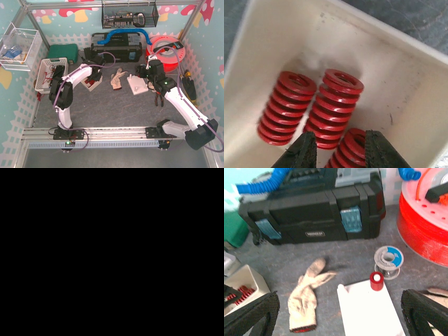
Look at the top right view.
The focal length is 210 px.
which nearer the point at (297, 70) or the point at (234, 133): the point at (234, 133)
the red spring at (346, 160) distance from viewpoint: 5.8 in
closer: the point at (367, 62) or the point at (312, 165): the point at (312, 165)
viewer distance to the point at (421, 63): 5.8 in
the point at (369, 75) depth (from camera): 6.2 in
